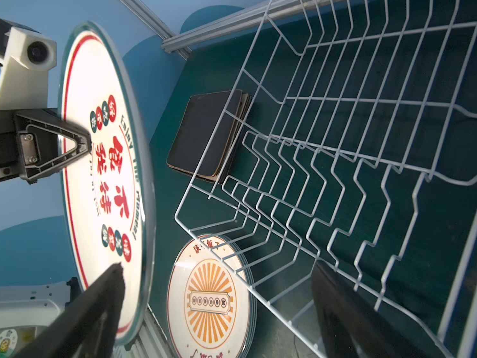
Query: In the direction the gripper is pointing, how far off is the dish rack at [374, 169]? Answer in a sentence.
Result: The gripper's remaining advance to be level with the dish rack is 19.5 cm.
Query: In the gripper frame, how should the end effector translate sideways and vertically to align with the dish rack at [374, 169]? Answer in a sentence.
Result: In the gripper's frame, pointing the fingers straight at the dish rack at [374, 169] calls for a shift of 22.2 cm to the right and 6.2 cm down.
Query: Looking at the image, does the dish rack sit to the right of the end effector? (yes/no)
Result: Yes.
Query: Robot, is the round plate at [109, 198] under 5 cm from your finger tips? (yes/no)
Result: No.
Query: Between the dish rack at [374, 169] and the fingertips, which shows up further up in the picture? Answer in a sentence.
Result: In the picture, the dish rack at [374, 169] appears further up.
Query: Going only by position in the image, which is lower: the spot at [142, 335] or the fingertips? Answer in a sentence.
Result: In the image, the spot at [142, 335] appears lower than the fingertips.
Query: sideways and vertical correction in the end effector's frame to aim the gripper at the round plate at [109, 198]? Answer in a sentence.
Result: To center the round plate at [109, 198] on the tool axis, the gripper moves 8.8 cm to the left and 2.6 cm down.
